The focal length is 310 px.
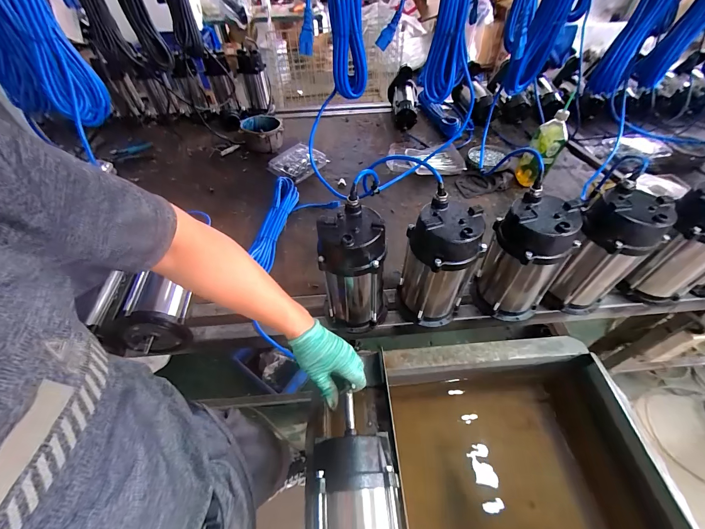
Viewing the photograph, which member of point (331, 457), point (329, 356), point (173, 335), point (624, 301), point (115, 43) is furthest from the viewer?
point (115, 43)

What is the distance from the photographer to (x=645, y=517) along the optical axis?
21.68 inches

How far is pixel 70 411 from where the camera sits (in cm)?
19.0

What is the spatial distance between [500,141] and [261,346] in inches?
48.47

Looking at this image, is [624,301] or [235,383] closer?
[624,301]

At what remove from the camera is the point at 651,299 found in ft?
2.23

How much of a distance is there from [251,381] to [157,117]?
111.5cm

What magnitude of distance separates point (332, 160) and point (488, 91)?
664mm

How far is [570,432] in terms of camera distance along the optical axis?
65.3cm

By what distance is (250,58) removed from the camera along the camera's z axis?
1.08 m

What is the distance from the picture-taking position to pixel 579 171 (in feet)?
3.31

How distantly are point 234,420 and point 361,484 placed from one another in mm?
255

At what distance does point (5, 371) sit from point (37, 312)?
0.04 metres

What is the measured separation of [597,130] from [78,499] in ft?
4.74

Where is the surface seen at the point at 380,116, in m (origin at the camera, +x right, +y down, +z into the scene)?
(0.114, -0.611, 1.262)

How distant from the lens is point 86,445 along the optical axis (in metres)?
0.20

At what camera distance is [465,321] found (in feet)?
2.27

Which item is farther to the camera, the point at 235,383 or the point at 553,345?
the point at 235,383

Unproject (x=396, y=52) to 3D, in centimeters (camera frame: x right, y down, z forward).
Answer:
(32.8, -157.0, 227.3)

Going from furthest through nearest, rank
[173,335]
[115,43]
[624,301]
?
[115,43]
[624,301]
[173,335]

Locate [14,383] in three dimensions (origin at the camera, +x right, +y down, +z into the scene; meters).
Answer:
(-0.186, 0.066, 0.169)

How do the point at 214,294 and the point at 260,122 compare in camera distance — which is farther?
the point at 260,122

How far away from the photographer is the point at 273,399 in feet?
3.78
